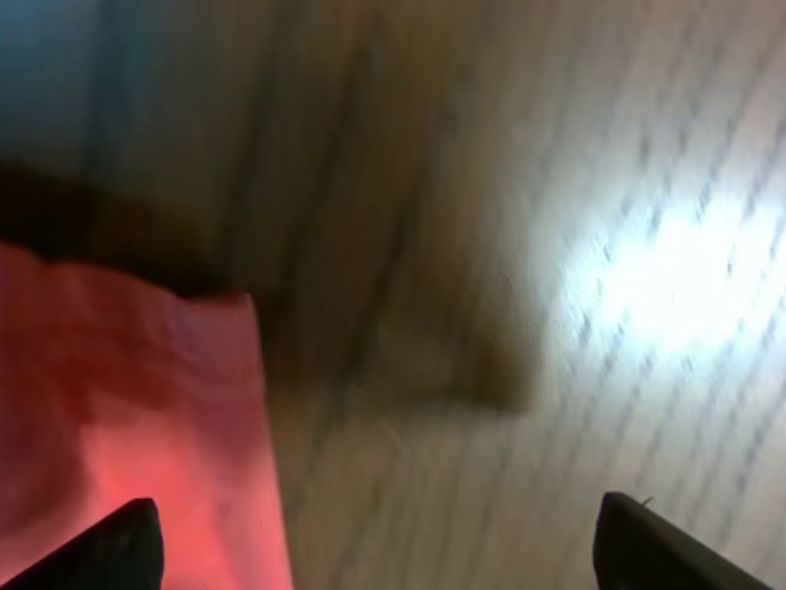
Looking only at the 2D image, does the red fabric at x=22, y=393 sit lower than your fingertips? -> No.
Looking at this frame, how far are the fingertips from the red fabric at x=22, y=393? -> About 6.8 centimeters.
